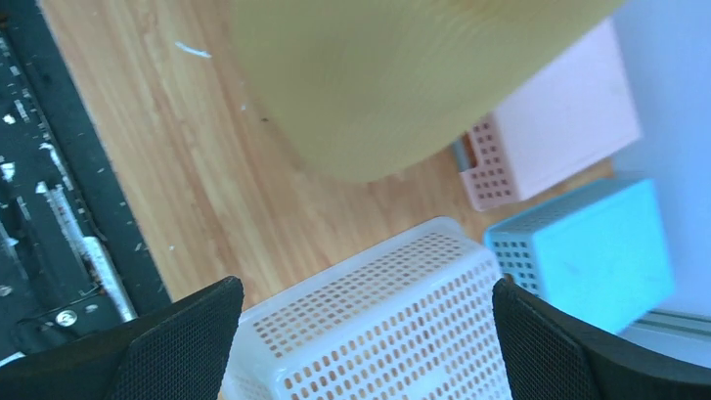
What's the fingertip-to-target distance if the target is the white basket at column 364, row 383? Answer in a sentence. Right now, the white basket at column 364, row 383 is 28.1cm from the gripper tips.
